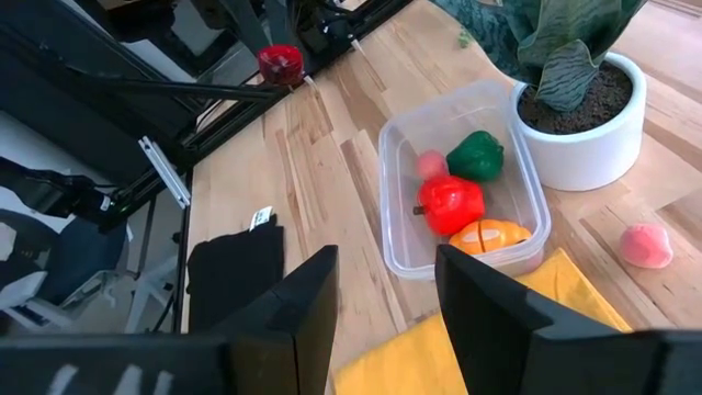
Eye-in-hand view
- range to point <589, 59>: 21.1 cm.
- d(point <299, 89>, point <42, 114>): 225.3 cm.
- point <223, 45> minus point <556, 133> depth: 69.6 cm.
